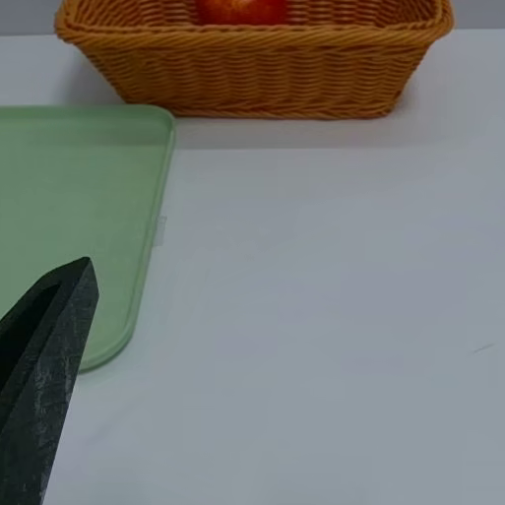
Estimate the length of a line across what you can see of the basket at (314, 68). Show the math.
Actual span ≈ 27.4 cm
Opposite edges: (57, 32), (447, 32)
Span in the image = 447 - 57 = 390 px
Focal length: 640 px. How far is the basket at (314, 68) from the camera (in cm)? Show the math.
Depth = focal length * actual span / span in the image = 640 * 27.4 / 390 = 45.0 cm
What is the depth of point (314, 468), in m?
0.312
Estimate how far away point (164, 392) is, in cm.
34.4
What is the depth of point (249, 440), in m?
0.323
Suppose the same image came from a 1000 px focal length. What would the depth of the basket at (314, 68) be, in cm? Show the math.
Depth = focal length * actual span / span in the image = 1000 * 27.4 / 390 = 70.3 cm
